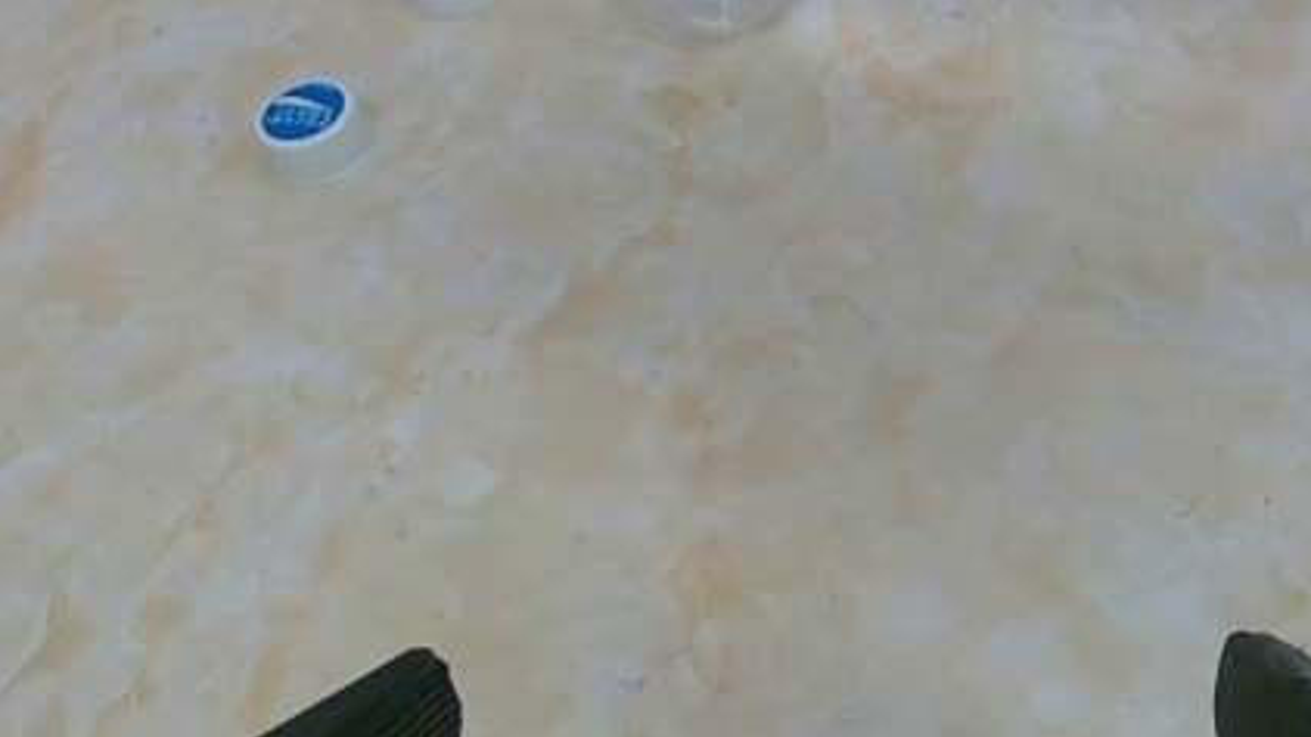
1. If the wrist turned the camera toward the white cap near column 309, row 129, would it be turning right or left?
left
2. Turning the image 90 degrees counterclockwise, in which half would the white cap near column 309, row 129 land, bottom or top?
bottom
